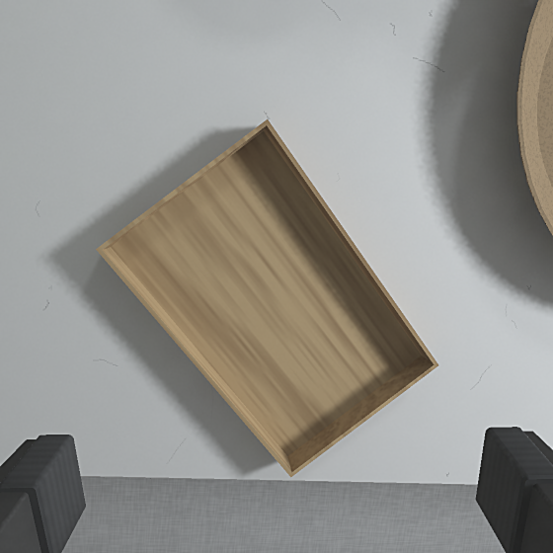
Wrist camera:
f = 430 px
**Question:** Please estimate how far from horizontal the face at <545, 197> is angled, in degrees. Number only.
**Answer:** 39

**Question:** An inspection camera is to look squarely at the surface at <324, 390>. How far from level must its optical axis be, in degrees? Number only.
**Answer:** 90

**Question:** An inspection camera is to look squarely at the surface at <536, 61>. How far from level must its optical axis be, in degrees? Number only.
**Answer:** 56

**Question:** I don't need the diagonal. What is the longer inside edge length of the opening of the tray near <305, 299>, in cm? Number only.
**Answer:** 17

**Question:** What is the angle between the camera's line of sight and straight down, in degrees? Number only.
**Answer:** 12

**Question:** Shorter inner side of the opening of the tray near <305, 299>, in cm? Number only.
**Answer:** 11

